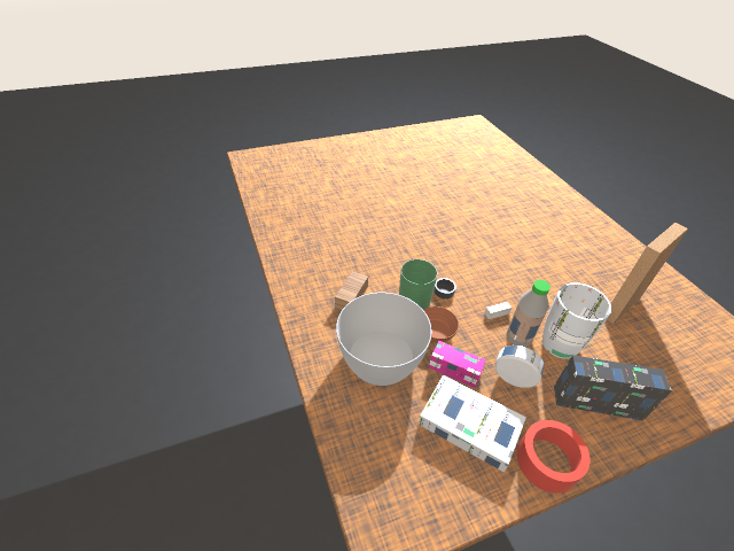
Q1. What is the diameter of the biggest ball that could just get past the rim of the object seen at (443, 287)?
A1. approx. 42 millimetres

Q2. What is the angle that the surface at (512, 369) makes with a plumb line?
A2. approx. 0 degrees

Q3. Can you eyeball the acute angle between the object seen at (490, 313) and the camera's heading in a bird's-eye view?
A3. approx. 68 degrees

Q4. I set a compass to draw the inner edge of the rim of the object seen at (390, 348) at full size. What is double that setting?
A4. approx. 173 millimetres

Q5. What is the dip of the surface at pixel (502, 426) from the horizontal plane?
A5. approx. 0 degrees

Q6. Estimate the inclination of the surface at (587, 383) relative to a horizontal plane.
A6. approx. 90 degrees

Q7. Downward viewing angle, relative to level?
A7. approx. 44 degrees

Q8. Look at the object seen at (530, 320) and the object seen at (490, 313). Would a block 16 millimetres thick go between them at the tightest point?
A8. yes

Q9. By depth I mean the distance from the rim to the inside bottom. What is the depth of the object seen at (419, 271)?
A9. approx. 83 millimetres

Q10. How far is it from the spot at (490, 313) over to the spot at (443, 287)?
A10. approx. 128 millimetres

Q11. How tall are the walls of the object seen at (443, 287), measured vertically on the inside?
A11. approx. 15 millimetres

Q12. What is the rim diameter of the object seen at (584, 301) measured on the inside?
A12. approx. 90 millimetres

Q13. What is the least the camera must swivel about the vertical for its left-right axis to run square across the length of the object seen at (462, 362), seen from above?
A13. approx. 65 degrees

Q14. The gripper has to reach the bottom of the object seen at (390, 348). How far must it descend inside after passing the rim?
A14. approx. 95 millimetres

